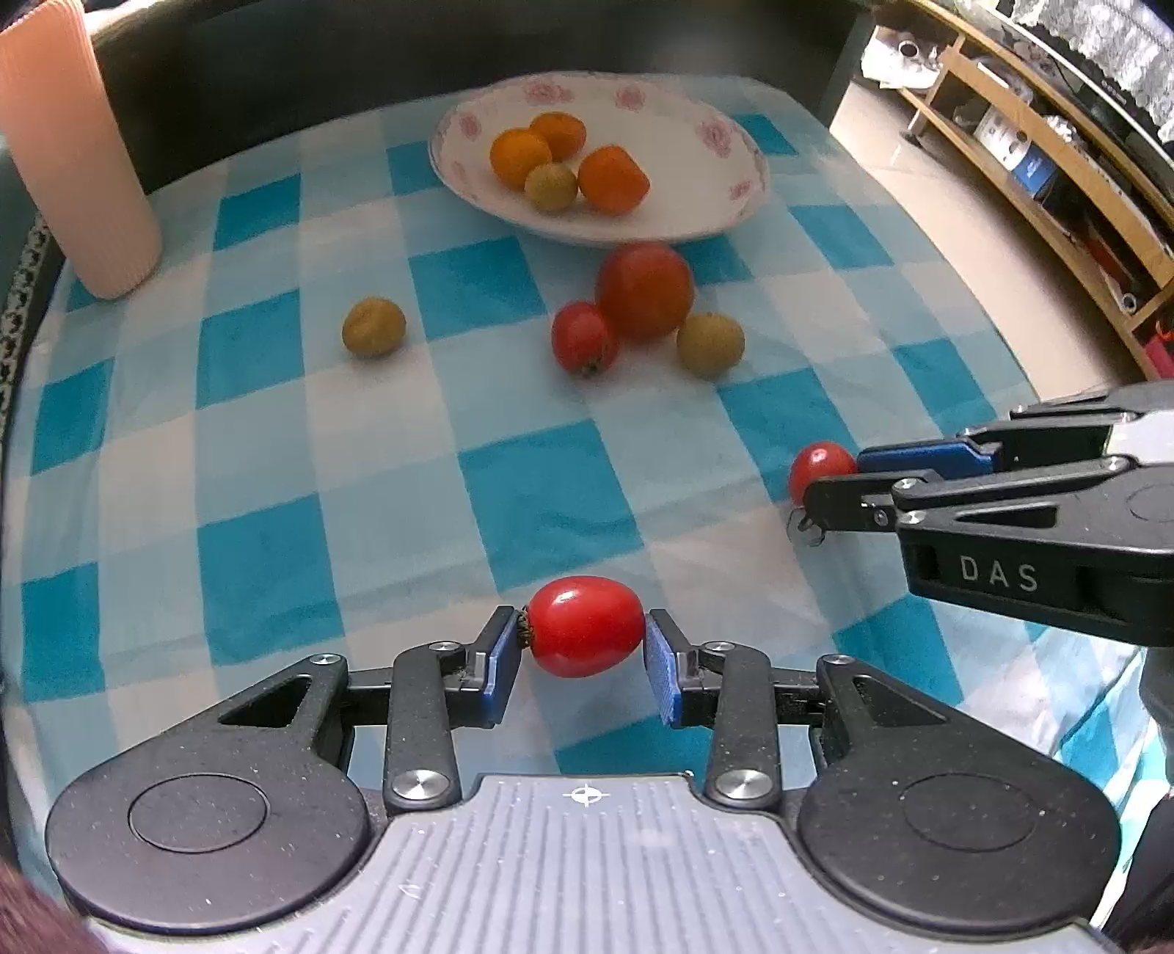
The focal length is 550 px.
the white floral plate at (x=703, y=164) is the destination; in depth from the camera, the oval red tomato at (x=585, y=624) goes farther
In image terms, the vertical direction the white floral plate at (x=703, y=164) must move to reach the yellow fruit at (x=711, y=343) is down.
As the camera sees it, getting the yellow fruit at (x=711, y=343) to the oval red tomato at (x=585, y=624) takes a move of 5.2 centimetres left, 9.6 centimetres down and 7.9 centimetres back.
